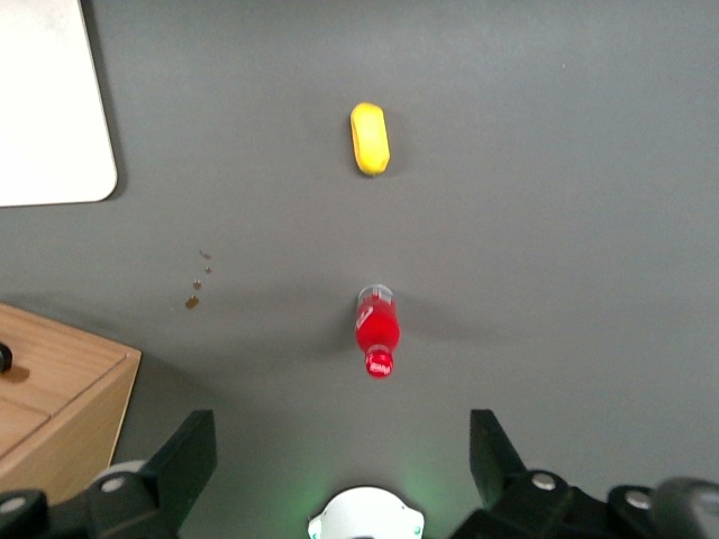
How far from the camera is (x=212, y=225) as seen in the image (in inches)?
22.83

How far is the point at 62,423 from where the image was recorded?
1.504ft

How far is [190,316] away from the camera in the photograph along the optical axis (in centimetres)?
61.6

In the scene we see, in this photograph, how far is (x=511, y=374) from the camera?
645mm

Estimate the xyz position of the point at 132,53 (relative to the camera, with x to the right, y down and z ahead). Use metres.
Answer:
(-0.284, -0.264, 0.522)

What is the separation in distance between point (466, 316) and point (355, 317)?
159 millimetres

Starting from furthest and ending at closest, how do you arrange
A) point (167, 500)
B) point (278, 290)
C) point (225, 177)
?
1. point (278, 290)
2. point (225, 177)
3. point (167, 500)

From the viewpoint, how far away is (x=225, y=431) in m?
0.67

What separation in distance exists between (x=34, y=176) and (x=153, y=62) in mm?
221

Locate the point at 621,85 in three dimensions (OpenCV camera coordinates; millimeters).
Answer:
(322, -231, 537)

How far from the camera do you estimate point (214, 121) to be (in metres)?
0.54

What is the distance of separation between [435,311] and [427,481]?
0.965 feet

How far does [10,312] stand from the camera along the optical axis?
592 mm

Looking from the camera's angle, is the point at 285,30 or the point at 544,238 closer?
the point at 285,30

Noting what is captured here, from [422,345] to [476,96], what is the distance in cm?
34.5

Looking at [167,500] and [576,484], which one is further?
[576,484]

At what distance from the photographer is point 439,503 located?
70.9 centimetres

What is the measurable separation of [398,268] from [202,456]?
48.0 centimetres

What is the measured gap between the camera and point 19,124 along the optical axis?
54.1 centimetres

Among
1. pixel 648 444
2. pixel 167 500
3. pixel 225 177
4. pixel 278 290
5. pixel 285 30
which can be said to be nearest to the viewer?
pixel 167 500

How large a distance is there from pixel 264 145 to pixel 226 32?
0.452ft

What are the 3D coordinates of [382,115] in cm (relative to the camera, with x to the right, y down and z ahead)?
(2.1, -18.4, 51.3)

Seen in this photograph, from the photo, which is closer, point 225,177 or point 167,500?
point 167,500
